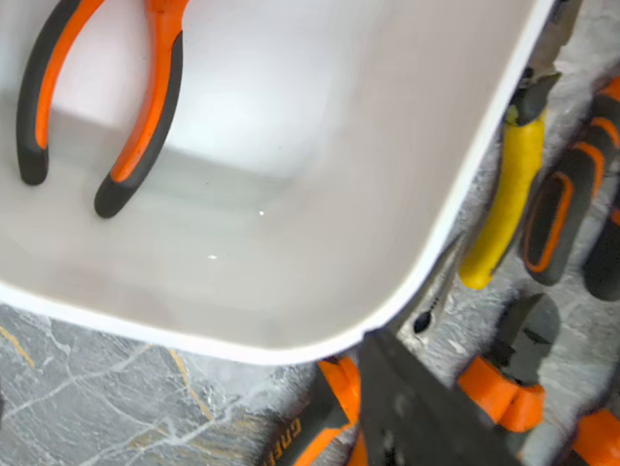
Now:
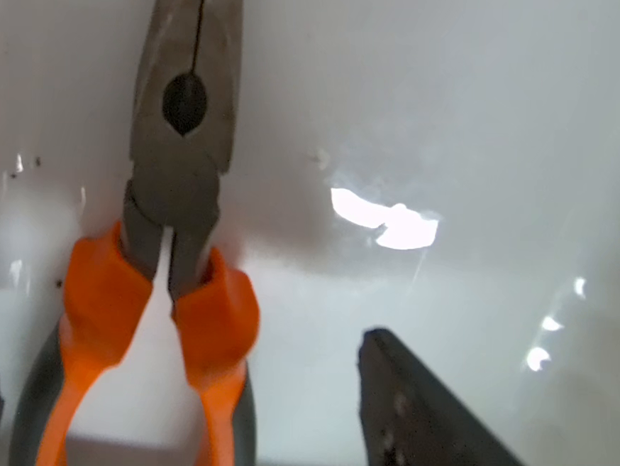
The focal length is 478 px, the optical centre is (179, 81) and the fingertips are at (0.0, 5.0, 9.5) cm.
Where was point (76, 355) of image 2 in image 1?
out of view
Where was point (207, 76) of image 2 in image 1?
out of view
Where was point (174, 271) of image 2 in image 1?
out of view
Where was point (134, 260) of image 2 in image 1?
out of view
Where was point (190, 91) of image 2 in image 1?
out of view
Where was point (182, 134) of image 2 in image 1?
out of view
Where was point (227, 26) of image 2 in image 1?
out of view
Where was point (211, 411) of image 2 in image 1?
[161, 39]
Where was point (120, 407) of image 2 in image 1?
[91, 86]
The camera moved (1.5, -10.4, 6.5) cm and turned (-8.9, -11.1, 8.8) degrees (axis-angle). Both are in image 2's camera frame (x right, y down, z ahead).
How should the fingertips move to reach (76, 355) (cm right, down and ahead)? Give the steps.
Same point in image 1: out of view, so can't triangulate
Estimated depth ≈ 9.3 cm
Right of the camera ≈ -2.0 cm
Down from the camera ≈ 5.0 cm
From the fingertips = (right, down, depth) − fingertips = (-2.0, 5.0, 9.3) − (0.0, 5.0, 9.5) = (-2.0, 0.0, -0.2) cm
Would the fingertips close on that exact spot? yes
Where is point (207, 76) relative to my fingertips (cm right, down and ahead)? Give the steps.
Same point in image 1: out of view, so can't triangulate
Estimated depth ≈ 7.9 cm
Right of the camera = (x − centre x) × depth / focal length = (207 − 179) × 7.9 / 478 = 0.5 cm
Down from the camera = (y − centre y) × depth / focal length = (76 − 81) × 7.9 / 478 = -0.1 cm
From the fingertips = (right, down, depth) − fingertips = (0.5, -0.1, 7.9) − (0.0, 5.0, 9.5) = (0.5, -5.1, -1.6) cm
Would the fingertips close on that exact spot? no
